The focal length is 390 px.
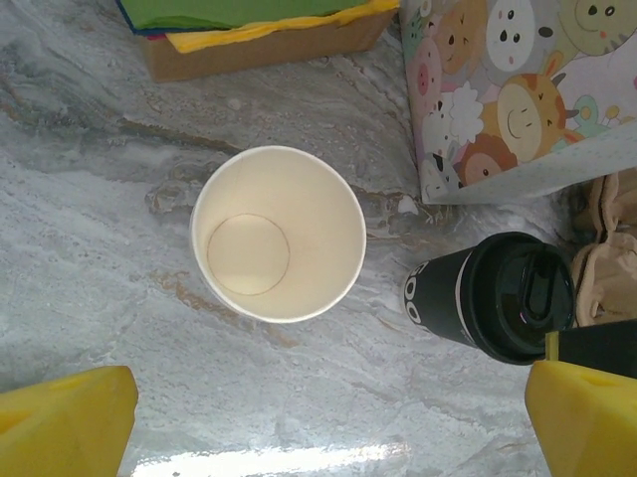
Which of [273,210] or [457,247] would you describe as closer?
[273,210]

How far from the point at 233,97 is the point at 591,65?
0.252 metres

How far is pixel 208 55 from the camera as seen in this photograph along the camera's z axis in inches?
11.28

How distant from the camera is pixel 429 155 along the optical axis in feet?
1.148

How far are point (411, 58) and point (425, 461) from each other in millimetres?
372

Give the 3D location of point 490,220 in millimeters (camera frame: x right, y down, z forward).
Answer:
(172, -20, 402)

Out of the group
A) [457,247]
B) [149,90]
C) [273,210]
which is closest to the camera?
[273,210]

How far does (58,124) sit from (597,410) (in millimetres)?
340

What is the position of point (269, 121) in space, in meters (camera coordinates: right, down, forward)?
(-0.046, -0.101, 0.335)

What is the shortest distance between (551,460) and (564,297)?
206 millimetres

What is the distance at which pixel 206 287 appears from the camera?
299 mm

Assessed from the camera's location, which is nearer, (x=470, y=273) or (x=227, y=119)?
(x=470, y=273)

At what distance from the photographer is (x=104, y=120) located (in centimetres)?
29.0

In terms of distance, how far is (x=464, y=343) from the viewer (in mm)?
279

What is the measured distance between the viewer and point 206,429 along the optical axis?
11.20 inches

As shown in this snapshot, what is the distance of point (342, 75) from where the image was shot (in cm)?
36.6

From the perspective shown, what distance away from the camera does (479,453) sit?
35.9cm

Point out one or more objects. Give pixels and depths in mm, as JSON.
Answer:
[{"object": "lidless cup", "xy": [279, 234], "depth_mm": 299}]
